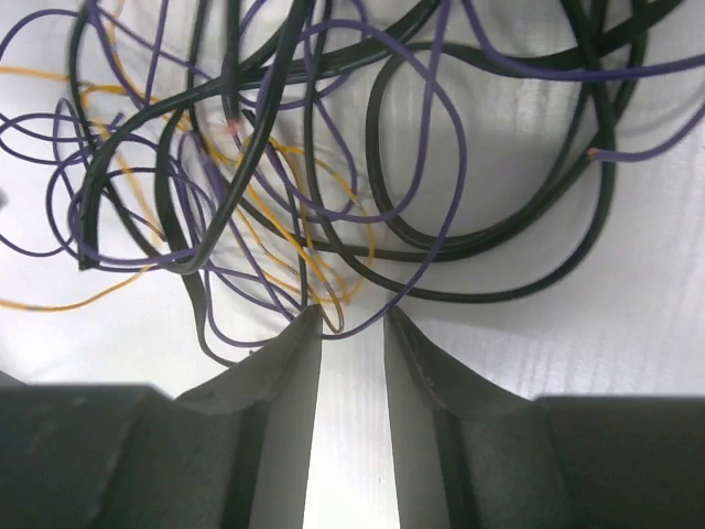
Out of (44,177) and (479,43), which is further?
(44,177)

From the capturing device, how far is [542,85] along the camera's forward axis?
0.111m

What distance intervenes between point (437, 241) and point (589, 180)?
0.145ft

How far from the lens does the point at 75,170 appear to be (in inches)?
8.46

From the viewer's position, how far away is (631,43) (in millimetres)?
100

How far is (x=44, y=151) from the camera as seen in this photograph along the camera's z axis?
22.3 cm

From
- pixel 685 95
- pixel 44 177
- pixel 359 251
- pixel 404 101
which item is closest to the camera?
pixel 685 95

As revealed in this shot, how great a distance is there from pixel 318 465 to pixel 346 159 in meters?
0.153

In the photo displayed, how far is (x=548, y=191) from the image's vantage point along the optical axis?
0.117m

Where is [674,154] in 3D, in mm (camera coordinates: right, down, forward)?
(77, -26, 104)

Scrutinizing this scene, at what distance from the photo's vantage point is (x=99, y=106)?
19.1 cm

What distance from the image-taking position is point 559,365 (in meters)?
0.136

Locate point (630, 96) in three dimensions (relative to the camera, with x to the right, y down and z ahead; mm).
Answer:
(66, -40, 103)

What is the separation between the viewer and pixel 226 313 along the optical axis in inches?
7.94

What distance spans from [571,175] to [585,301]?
3.8 centimetres

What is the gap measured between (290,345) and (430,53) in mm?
88

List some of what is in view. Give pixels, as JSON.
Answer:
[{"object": "cables", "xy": [266, 187]}]

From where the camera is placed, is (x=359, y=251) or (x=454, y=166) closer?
(x=454, y=166)
